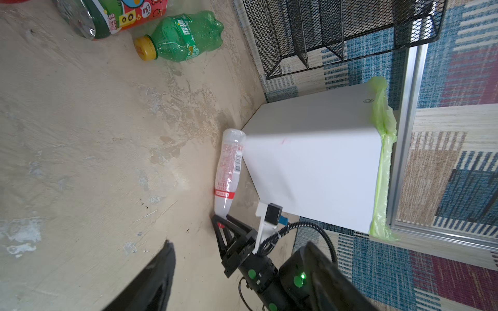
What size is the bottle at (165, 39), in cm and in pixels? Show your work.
Physical size ~ 15.8 cm
Edges: (134, 45), (222, 31)
Size in pixels = sqrt((222 - 134)**2 + (45 - 31)**2) = 89 px
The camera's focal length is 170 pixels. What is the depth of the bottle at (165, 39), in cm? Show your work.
Depth = focal length * physical size / size in pixels = 170 * 15.8 / 89 = 30.2 cm
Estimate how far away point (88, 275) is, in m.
0.220
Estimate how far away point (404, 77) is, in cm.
41.1
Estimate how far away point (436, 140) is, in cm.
49.0
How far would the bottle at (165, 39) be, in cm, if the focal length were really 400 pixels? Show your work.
Depth = focal length * physical size / size in pixels = 400 * 15.8 / 89 = 71.0 cm
